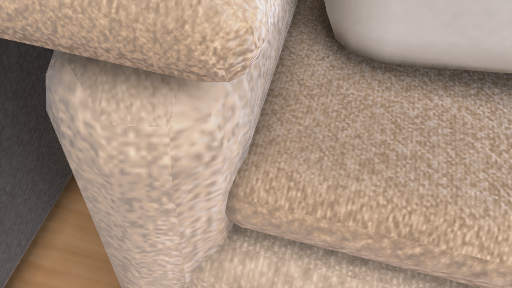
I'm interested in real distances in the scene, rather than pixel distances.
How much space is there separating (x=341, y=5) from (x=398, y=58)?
0.104 meters

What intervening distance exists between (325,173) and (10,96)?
55.6 centimetres

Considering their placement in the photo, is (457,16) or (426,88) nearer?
(457,16)

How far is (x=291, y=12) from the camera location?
0.693 m

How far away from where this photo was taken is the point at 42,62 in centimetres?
85.3

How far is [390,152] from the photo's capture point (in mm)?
566

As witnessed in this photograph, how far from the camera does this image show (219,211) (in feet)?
1.839

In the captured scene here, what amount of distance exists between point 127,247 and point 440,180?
15.09 inches

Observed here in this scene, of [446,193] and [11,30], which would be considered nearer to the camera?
[11,30]

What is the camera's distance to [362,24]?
59.5 cm

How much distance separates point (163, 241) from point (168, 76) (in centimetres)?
23.0

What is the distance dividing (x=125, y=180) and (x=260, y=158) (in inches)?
6.40

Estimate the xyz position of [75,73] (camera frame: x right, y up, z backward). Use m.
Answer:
(-0.162, 0.063, -0.424)

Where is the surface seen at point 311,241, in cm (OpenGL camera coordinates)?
(6.8, -11.9, -57.7)

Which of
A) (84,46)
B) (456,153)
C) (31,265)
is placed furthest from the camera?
(31,265)

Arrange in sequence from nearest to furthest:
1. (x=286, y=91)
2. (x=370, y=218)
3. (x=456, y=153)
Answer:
(x=370, y=218), (x=456, y=153), (x=286, y=91)

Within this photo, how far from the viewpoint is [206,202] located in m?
0.528

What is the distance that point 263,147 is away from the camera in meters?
0.559

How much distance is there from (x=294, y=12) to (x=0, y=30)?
467 mm

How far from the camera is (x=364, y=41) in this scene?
61.9 centimetres

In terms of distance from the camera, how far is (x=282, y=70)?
0.644 metres

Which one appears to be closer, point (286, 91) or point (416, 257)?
point (416, 257)

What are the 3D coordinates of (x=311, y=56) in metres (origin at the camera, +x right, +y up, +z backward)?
(0.078, 0.123, -0.665)
